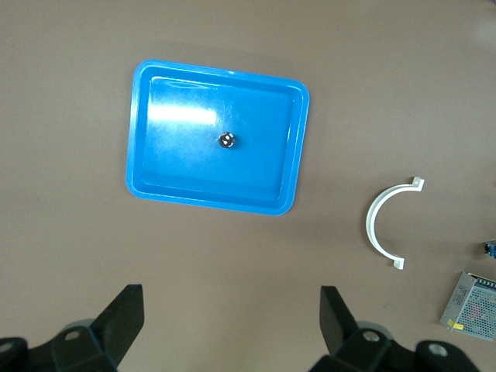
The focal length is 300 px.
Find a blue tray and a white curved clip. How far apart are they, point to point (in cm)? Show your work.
Blue tray: pixel (215, 135), depth ≈ 60.2 cm
White curved clip: pixel (417, 182), depth ≈ 61.3 cm
Gap in the image plane ≈ 42.2 cm
Depth gap = 61.3 - 60.2 = 1.1 cm
Straight-line distance = sqrt(gap in the image plane^2 + depth gap^2) = sqrt(42.2^2 + 1.1^2) = 42.2 cm
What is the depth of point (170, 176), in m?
0.61
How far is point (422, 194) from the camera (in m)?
0.64
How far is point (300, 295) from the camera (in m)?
0.67
